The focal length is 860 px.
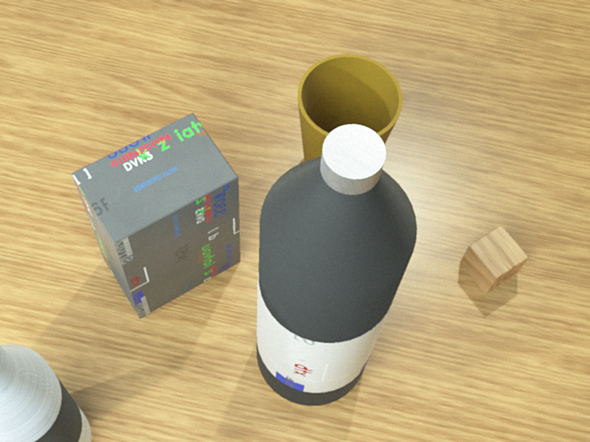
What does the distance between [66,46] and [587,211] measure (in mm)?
500

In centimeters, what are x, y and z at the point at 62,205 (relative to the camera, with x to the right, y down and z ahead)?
(-19.9, -1.4, 73.2)

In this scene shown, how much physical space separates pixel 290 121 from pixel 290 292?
0.333m

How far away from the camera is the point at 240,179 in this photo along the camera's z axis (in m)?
0.752

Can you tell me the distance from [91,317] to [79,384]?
55 millimetres

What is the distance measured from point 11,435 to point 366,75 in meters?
0.382

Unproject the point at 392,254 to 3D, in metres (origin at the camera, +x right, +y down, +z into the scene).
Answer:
(0.052, 0.018, 0.454)

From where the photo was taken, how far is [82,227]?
724 millimetres

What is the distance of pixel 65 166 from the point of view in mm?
749

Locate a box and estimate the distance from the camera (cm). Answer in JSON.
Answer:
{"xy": [164, 213], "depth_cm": 57.1}

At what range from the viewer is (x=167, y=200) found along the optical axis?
0.575 m

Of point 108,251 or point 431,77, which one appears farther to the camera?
point 431,77

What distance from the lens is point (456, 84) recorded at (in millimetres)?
808

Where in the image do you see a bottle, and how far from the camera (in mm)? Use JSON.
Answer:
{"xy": [330, 267], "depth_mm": 446}

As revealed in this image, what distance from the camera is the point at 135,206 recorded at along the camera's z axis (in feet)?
1.877

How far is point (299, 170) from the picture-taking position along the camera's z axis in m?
0.459

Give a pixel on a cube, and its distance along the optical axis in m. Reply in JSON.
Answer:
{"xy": [493, 259], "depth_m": 0.691}

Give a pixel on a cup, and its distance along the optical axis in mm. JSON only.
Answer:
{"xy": [346, 99], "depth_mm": 724}

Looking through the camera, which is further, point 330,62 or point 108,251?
point 330,62

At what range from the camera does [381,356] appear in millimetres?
686
